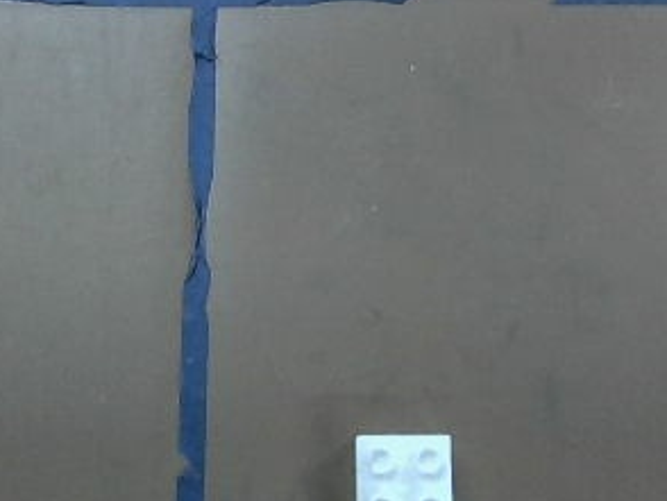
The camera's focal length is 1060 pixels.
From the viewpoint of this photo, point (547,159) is 0.40 meters away.
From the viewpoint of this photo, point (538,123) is 0.40 meters away.
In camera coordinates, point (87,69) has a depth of 0.40 meters.
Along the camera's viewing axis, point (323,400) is 0.38 meters out.
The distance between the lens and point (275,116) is 0.40 meters.
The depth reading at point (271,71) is 0.40 meters.
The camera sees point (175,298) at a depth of 0.38 meters.
